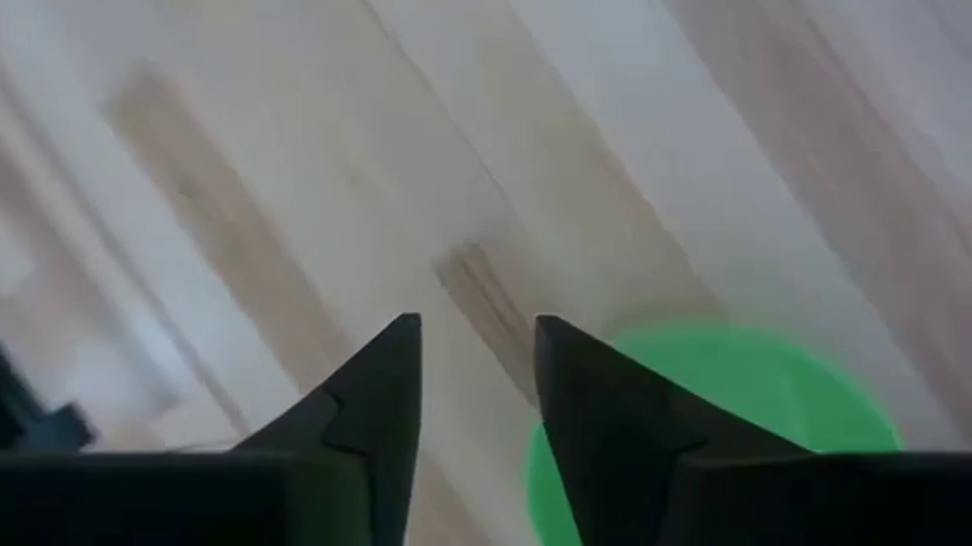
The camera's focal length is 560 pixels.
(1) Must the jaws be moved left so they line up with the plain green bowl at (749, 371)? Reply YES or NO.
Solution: NO
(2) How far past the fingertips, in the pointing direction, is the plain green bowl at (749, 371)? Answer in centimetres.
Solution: 8.7 centimetres or so.
